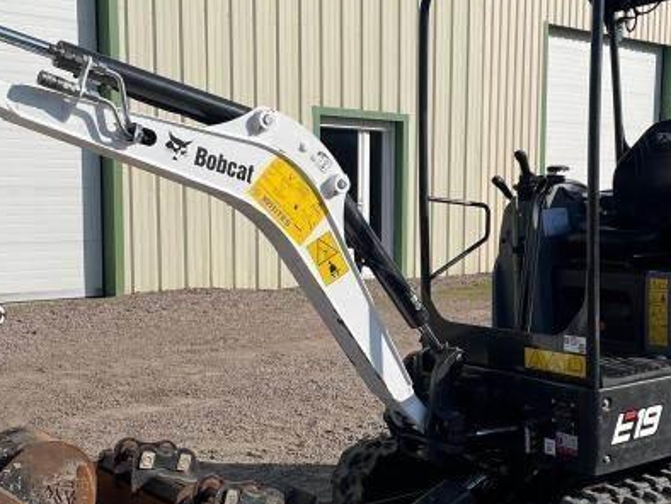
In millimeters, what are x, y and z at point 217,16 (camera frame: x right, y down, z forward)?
(-1499, -3038, 14379)

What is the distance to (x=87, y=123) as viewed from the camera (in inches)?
153

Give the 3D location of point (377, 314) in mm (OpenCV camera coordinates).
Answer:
(179, 265, 4592)

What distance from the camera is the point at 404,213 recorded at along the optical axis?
53.6ft

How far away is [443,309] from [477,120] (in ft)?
15.2

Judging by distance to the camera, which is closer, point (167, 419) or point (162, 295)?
point (167, 419)

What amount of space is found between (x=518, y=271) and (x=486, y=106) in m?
12.6

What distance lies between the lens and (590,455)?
440 centimetres

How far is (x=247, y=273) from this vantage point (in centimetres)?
1488

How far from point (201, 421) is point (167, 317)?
4754 mm

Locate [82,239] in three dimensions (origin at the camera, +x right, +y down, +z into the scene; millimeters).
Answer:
(-3077, -144, 13757)

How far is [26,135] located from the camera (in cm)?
1348

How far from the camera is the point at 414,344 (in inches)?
439

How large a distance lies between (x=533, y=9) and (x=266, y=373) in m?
10.4

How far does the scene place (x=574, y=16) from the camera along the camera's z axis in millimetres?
18444

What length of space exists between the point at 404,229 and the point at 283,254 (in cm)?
1202

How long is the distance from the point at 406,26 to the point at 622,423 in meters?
12.5

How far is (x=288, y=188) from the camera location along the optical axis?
14.1ft

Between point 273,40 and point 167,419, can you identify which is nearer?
point 167,419

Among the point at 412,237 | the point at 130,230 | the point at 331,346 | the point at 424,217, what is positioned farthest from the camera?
the point at 412,237

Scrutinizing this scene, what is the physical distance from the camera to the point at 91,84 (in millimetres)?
3990

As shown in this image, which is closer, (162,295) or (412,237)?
(162,295)

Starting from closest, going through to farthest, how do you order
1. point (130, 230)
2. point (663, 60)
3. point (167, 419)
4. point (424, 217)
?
point (424, 217), point (167, 419), point (130, 230), point (663, 60)
